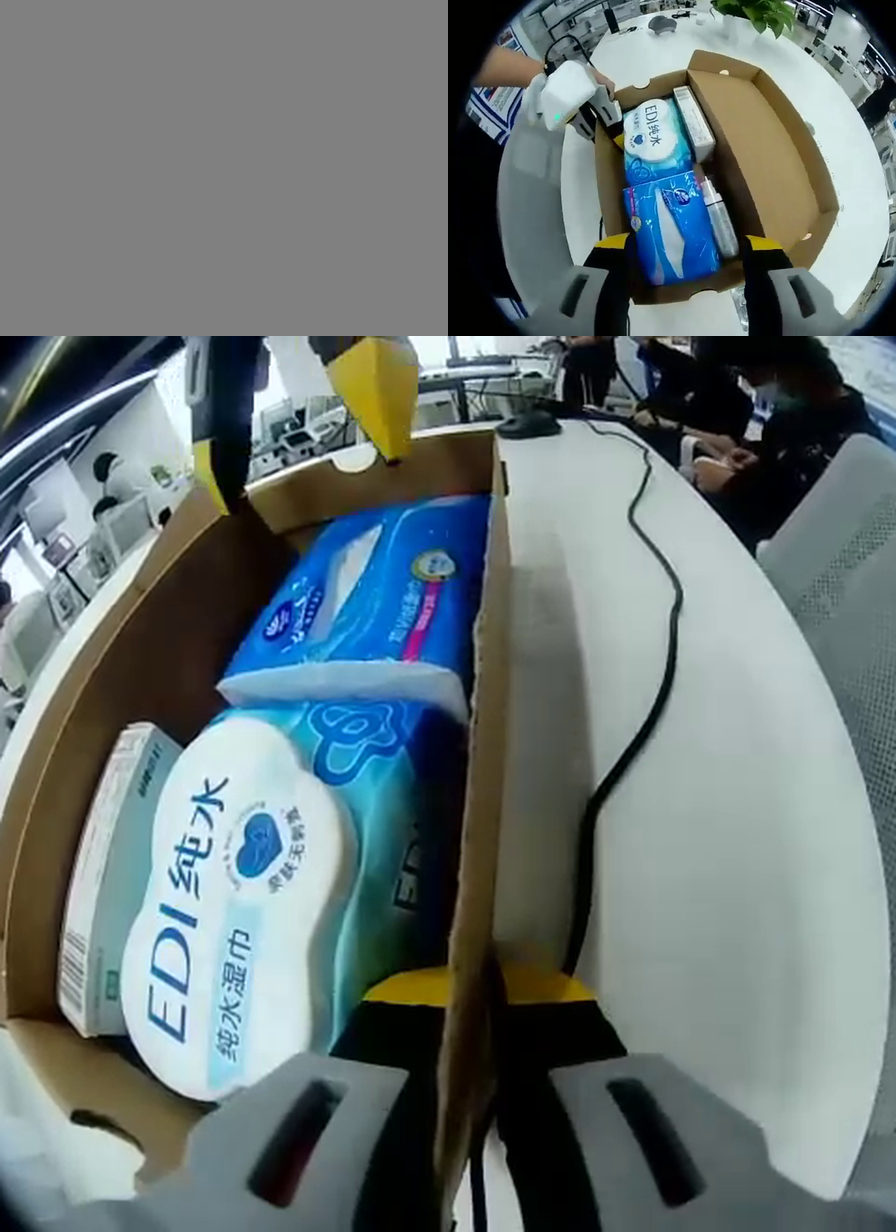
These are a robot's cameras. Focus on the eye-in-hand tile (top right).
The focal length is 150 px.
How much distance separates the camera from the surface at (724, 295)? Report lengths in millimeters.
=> 167 millimeters
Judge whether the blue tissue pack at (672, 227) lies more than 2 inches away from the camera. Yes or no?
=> yes
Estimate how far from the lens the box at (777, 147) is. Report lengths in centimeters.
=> 17.6 centimeters
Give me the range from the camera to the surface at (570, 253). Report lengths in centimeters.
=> 20.3 centimeters
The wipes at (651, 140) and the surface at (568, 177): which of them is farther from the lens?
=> the surface at (568, 177)
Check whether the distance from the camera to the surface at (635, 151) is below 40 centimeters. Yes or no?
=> yes
